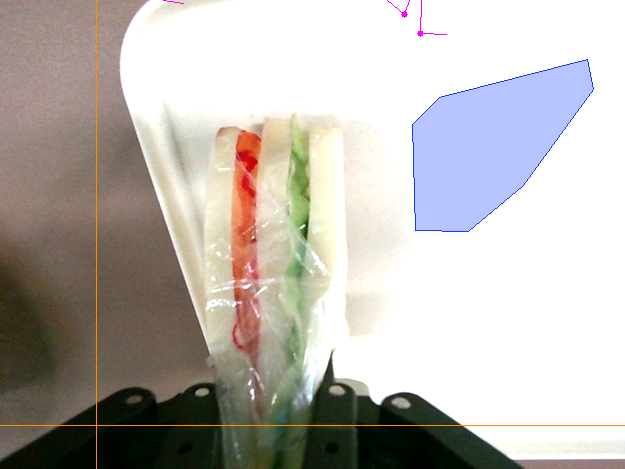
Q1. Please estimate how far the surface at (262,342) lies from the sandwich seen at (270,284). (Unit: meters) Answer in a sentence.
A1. The distance of the surface at (262,342) from the sandwich seen at (270,284) is about 0.02 m.

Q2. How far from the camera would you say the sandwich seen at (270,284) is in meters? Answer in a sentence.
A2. The sandwich seen at (270,284) has a depth from the camera of 0.12 m.

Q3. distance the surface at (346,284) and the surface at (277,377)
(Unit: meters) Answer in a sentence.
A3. Between the surface at (346,284) and the surface at (277,377), the distance is 0.09 m.

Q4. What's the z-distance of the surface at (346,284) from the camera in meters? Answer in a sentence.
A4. The camera sees the surface at (346,284) at a depth of 0.20 m.

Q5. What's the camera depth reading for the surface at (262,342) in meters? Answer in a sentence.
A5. The surface at (262,342) sits 0.12 m from the camera.

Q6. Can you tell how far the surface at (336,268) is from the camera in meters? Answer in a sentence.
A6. From where the picture was taken, the surface at (336,268) is about 0.13 m away.

